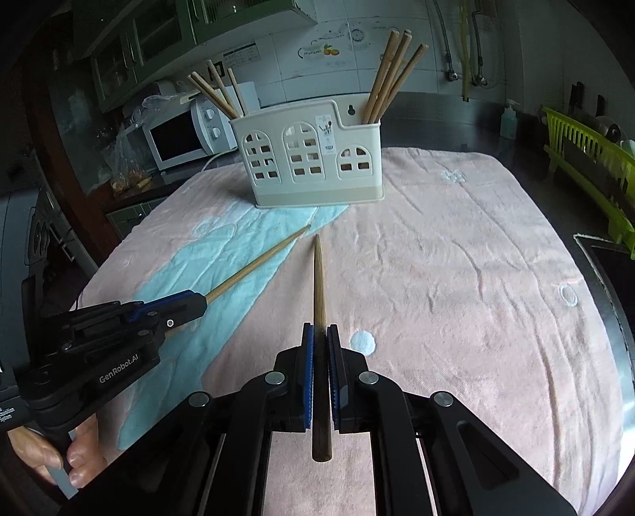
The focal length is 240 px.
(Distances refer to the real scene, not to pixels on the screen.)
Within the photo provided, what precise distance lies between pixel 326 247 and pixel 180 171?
832mm

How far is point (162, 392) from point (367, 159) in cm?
34.1

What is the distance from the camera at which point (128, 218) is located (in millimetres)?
873

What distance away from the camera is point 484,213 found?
264 mm

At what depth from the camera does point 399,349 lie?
169mm

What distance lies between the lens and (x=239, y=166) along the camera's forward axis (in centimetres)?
56.3

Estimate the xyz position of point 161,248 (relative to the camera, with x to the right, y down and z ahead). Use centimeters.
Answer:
(-25.1, -3.5, 33.8)

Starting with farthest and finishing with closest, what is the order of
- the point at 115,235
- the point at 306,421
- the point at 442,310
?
the point at 115,235 → the point at 442,310 → the point at 306,421

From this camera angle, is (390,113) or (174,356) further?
(390,113)

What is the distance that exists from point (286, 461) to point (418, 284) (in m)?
0.179

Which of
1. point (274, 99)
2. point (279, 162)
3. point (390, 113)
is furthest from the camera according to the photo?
point (274, 99)

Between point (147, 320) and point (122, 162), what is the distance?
1269mm

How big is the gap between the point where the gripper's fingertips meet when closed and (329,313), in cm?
7.5

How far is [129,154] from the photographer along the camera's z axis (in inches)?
33.25

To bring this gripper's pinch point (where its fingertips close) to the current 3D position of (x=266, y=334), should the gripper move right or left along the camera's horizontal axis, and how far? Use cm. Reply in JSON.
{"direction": "left", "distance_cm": 4.3}

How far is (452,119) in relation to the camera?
768mm

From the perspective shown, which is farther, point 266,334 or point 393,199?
point 393,199

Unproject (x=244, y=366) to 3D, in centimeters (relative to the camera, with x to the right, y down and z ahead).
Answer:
(-5.8, 7.7, 17.9)

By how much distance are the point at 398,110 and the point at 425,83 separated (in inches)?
7.09

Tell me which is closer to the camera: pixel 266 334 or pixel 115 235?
pixel 266 334

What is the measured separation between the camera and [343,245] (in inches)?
10.34

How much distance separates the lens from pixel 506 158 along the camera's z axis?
0.454 m

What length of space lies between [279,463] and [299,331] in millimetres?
108

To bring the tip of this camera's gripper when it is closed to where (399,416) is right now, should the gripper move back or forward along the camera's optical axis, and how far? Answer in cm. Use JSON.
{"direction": "back", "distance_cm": 7.3}

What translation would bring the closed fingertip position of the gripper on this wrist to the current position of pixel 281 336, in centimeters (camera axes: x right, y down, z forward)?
(-3.0, 1.8, 6.6)

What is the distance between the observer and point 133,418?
146 mm

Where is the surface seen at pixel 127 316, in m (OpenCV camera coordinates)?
(-0.131, 0.032, 0.130)
